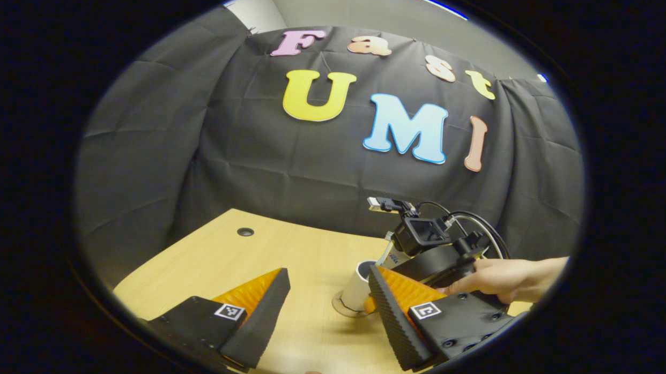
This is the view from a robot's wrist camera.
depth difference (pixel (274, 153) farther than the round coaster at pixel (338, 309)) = 45.0 cm
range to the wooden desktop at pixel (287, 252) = 47.4 cm
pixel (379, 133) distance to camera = 69.4 cm
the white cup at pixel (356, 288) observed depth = 26.0 cm
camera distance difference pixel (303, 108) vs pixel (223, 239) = 25.3 cm
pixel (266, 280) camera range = 10.9 cm
